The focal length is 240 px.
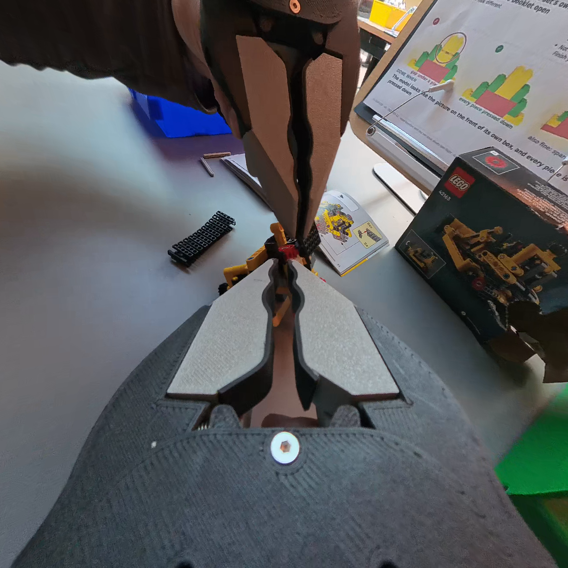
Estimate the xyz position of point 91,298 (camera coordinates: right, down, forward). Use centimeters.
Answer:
(-15.2, 1.1, 18.8)

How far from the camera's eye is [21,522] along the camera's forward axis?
118 mm

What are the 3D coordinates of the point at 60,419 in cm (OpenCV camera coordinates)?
(-13.4, 8.1, 14.3)

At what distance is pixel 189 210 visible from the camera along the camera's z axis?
267 millimetres

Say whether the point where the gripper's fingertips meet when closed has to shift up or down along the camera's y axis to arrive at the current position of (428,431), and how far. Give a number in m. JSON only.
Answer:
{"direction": "down", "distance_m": 0.049}

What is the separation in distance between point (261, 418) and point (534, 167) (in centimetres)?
34.6

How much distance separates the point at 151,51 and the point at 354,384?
10.57 inches

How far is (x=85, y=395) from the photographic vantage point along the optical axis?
0.499ft

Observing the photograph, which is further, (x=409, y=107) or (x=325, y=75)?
(x=409, y=107)

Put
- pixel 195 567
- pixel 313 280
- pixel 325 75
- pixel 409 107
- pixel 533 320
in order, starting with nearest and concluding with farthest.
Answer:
pixel 195 567 → pixel 313 280 → pixel 325 75 → pixel 533 320 → pixel 409 107

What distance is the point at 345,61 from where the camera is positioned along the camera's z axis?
0.453 feet

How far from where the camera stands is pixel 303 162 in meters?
0.144

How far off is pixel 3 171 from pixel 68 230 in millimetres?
112

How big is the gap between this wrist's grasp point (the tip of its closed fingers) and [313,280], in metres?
0.044

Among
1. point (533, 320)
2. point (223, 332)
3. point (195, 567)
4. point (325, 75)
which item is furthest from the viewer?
point (533, 320)

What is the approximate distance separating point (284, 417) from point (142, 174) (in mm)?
304

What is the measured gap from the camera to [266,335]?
8.2cm

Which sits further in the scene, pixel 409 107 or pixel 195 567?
pixel 409 107

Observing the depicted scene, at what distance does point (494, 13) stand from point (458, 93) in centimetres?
7.3

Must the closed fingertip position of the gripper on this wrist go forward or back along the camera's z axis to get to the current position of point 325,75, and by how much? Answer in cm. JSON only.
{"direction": "back", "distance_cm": 1.8}

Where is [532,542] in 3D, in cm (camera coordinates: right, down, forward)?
(4.3, 4.5, 4.2)

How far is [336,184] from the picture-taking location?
36.7 centimetres

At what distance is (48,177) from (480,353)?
480 mm

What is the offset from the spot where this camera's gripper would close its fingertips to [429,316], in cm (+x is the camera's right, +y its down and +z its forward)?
(15.4, 4.9, 9.9)

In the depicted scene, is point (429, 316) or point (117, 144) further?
point (117, 144)

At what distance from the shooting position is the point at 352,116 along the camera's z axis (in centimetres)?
35.4

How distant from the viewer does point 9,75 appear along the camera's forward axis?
0.345 m
